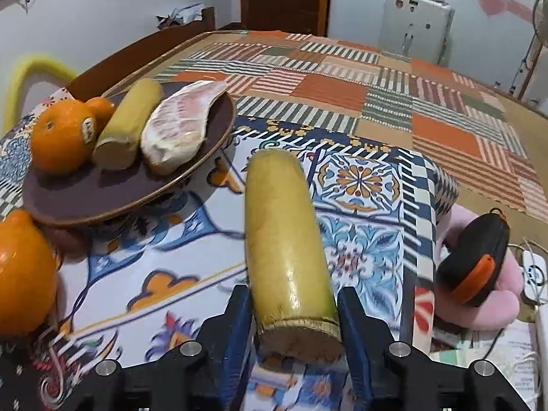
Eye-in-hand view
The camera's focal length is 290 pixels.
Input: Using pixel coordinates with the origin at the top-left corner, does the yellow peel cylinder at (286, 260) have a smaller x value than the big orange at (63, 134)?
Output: No
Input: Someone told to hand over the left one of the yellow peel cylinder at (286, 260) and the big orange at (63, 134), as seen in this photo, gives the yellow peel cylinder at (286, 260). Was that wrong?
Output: Yes
